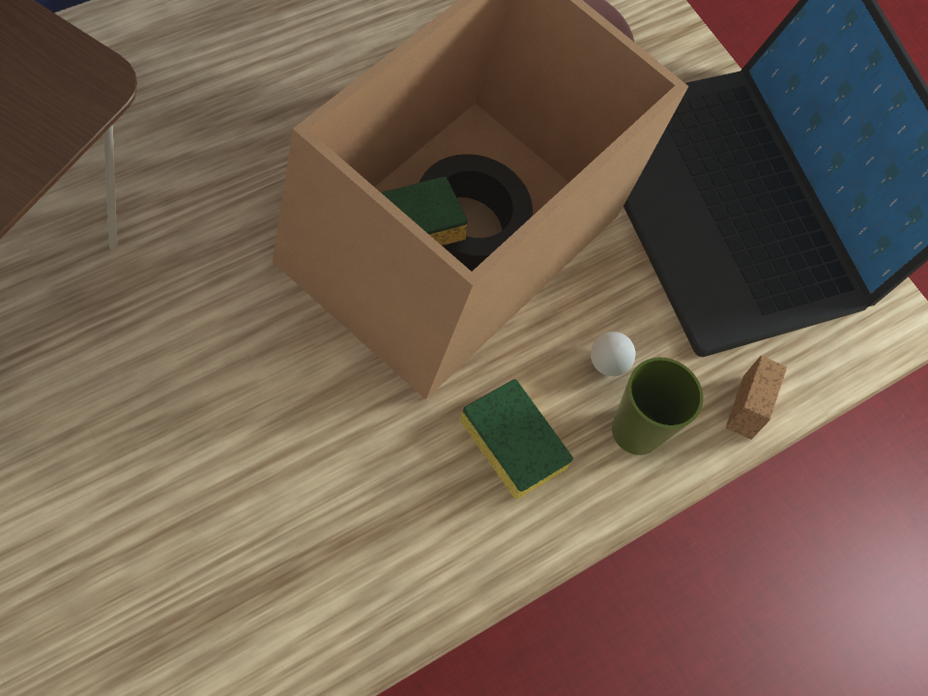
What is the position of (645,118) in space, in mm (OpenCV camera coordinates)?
(159, -201, 1248)

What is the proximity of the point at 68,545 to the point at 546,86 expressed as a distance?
62.2 cm

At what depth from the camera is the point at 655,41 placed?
5.191 ft

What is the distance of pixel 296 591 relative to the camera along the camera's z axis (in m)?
1.224

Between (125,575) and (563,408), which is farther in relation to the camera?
(563,408)

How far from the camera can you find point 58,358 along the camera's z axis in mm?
1277

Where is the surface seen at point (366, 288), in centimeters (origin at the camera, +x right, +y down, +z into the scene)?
(-8.6, -5.3, 126.5)

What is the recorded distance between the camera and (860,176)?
1.446m

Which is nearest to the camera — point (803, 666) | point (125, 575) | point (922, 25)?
point (125, 575)

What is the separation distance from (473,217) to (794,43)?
39.3 centimetres

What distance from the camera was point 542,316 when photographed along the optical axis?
1395mm

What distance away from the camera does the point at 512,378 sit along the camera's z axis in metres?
1.357

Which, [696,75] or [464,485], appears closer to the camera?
[464,485]

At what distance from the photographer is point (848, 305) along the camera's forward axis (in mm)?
1457

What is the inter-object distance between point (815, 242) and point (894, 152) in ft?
0.422

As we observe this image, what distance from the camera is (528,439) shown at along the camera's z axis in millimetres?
1303

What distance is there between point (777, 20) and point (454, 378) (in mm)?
1420
